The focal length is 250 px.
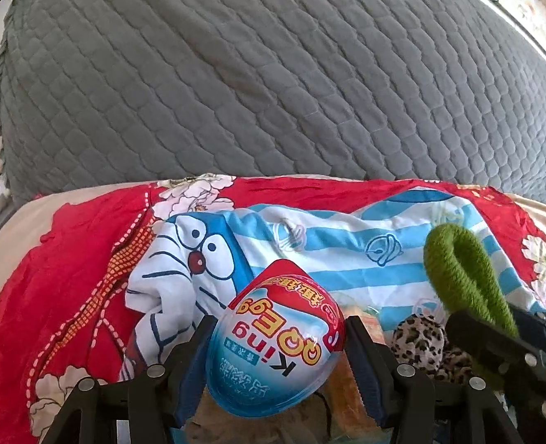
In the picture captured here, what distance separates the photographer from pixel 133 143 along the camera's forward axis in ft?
1.217

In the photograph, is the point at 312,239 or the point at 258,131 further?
the point at 258,131

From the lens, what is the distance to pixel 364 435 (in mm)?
92

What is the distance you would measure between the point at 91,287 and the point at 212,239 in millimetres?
126

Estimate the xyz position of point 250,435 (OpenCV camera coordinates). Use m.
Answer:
(-0.013, 0.103, 0.091)

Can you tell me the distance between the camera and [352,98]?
38.0cm

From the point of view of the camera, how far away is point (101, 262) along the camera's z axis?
206mm

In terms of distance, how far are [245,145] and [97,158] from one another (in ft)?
0.882

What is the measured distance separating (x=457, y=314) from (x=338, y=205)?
0.707 feet

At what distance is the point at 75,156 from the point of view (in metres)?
0.356

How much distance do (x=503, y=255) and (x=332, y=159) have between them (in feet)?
1.020

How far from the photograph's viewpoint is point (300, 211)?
0.224 m

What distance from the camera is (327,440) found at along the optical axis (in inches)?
3.64

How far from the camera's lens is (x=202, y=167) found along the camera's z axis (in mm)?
407

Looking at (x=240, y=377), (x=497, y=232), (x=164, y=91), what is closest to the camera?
(x=240, y=377)

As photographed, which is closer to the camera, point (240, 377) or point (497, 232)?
point (240, 377)

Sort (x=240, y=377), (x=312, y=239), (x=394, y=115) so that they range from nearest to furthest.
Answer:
1. (x=240, y=377)
2. (x=312, y=239)
3. (x=394, y=115)

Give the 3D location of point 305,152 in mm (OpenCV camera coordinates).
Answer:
(54, -117, 414)

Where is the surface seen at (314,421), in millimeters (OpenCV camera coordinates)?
(20, 100, 98)

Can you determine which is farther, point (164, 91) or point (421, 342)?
point (164, 91)

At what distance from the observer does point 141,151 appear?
0.380 metres

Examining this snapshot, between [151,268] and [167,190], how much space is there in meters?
0.174

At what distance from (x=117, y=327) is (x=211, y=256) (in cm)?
9.2
